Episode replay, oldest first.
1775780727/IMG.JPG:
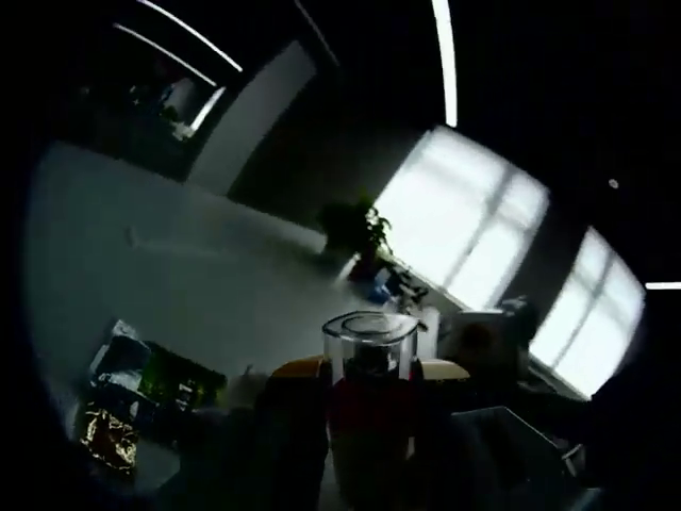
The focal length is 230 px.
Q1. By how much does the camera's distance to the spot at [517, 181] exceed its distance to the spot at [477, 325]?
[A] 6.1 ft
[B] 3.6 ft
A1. [A] 6.1 ft

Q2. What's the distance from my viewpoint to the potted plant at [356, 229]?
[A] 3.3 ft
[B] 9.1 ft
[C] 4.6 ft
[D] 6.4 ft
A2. [A] 3.3 ft

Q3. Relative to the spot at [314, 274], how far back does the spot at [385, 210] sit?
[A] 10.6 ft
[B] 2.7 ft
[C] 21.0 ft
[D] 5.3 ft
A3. [D] 5.3 ft

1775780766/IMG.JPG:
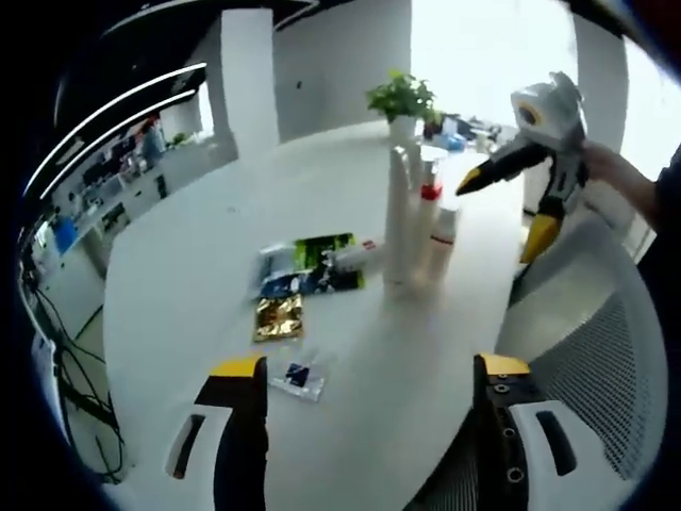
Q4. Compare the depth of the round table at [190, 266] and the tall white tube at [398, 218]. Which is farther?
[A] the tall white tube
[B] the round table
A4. [B] the round table

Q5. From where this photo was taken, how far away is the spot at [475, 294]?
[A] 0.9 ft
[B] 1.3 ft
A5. [A] 0.9 ft

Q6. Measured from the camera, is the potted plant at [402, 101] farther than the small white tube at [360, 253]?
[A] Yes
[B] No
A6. [A] Yes

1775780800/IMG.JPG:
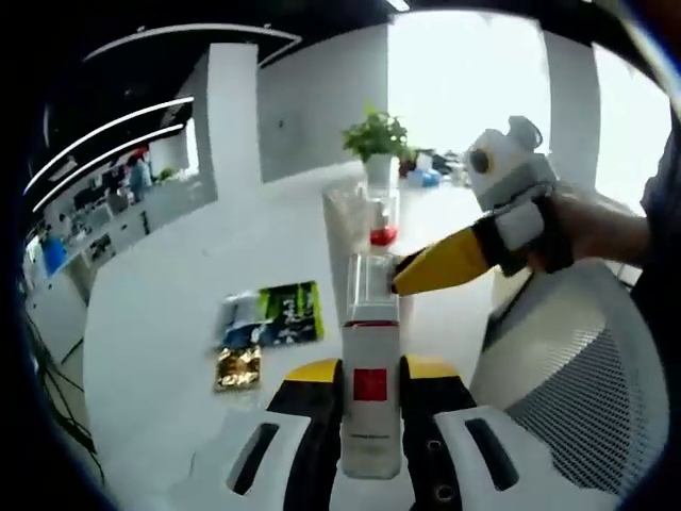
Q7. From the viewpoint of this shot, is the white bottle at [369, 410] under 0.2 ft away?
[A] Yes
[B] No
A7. [B] No

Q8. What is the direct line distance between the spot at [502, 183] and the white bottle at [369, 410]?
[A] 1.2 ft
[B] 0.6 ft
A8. [B] 0.6 ft

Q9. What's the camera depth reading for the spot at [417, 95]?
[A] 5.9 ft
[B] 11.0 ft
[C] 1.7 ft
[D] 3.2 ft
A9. [A] 5.9 ft

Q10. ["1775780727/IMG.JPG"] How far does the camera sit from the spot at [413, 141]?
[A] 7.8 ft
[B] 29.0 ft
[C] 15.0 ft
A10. [A] 7.8 ft

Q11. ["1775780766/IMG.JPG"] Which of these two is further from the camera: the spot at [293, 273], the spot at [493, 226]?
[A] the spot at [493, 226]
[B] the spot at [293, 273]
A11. [A] the spot at [493, 226]

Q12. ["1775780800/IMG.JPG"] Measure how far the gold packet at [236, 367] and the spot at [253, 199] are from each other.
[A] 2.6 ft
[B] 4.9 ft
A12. [A] 2.6 ft

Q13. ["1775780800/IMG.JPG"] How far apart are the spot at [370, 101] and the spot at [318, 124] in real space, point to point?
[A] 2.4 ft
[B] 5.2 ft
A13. [A] 2.4 ft

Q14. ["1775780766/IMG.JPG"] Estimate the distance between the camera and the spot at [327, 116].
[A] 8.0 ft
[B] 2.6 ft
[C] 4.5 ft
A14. [A] 8.0 ft

